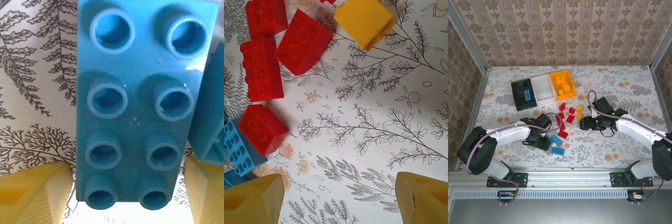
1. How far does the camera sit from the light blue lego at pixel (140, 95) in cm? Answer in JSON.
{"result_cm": 5.7}
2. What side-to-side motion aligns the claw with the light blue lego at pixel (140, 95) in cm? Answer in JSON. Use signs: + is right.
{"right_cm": 0.3}
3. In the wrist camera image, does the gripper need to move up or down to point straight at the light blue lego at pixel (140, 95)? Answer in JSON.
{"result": "up"}
